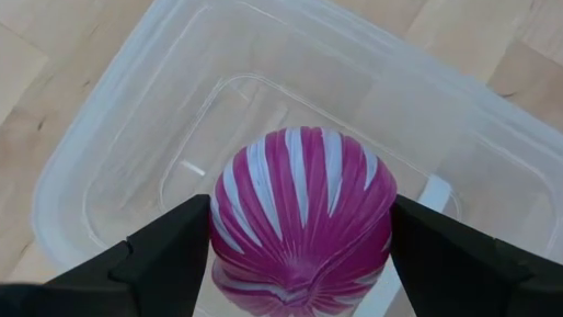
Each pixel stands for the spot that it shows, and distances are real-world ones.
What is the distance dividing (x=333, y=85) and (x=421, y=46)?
4.8 centimetres

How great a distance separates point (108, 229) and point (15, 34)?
0.359 feet

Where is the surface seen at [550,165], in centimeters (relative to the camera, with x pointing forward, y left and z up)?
(12.3, -9.1, -0.2)

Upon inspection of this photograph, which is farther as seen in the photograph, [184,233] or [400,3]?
[400,3]

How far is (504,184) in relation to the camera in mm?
171

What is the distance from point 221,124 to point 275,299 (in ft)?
0.321

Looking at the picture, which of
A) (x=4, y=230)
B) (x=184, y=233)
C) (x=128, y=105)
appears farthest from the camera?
(x=4, y=230)

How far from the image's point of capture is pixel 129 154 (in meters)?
0.167

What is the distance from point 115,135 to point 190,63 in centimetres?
6.2

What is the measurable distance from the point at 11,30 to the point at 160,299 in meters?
0.178

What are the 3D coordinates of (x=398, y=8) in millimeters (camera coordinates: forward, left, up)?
(178, -59, 76)

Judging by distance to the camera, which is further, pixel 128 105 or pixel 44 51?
pixel 44 51

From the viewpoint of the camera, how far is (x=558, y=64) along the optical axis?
0.178 m

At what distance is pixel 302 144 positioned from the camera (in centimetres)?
9.5

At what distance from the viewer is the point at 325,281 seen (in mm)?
90

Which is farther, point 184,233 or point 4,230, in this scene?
point 4,230

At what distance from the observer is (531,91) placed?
0.578 ft

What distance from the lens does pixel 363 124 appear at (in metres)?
0.172

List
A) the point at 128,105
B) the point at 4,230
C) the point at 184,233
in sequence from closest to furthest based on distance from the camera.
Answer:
the point at 184,233 < the point at 128,105 < the point at 4,230

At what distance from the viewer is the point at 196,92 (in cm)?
17.1

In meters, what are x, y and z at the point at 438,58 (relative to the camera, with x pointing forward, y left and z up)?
(0.176, -0.078, 0.049)

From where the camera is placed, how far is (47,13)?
0.172m

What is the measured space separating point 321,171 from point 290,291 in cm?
3.1
